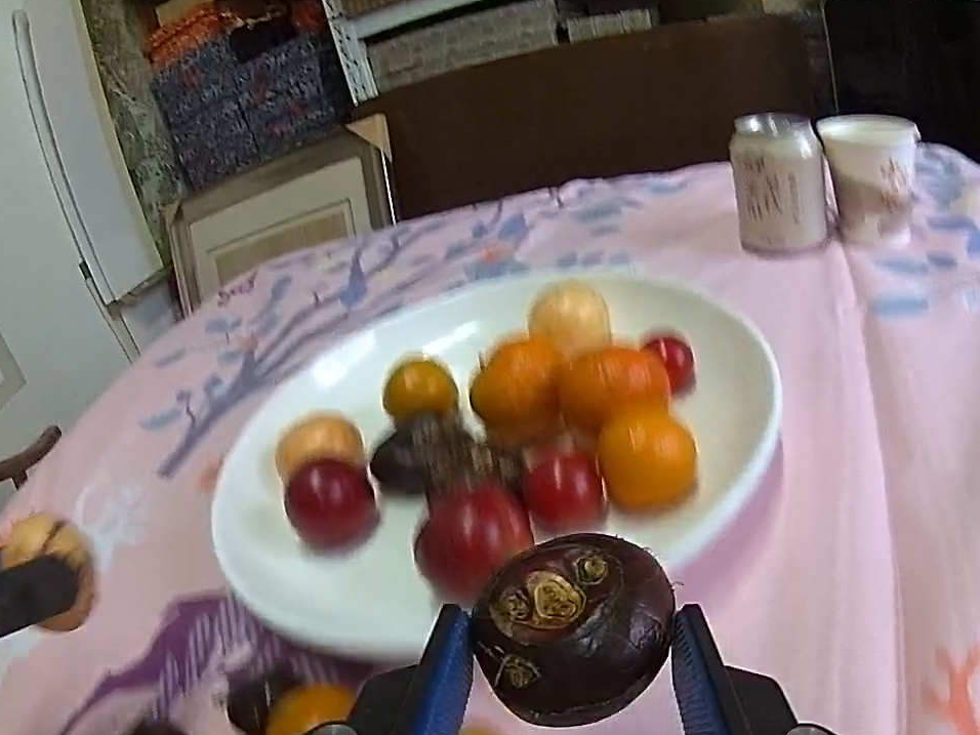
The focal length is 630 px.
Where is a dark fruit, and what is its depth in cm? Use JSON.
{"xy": [572, 629], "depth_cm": 10.9}
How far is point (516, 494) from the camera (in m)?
0.23
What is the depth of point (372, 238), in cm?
63.0
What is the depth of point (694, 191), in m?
0.53
